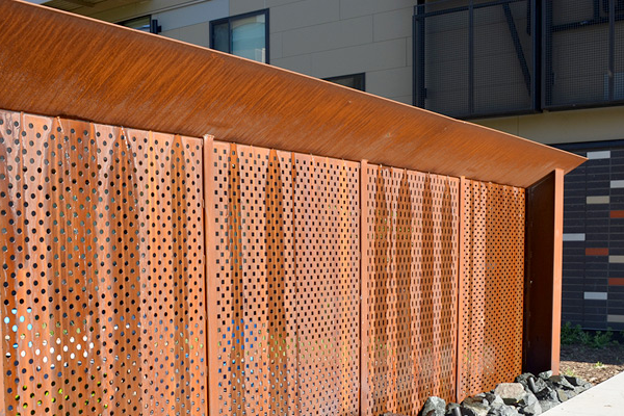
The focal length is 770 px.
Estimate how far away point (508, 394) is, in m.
8.258
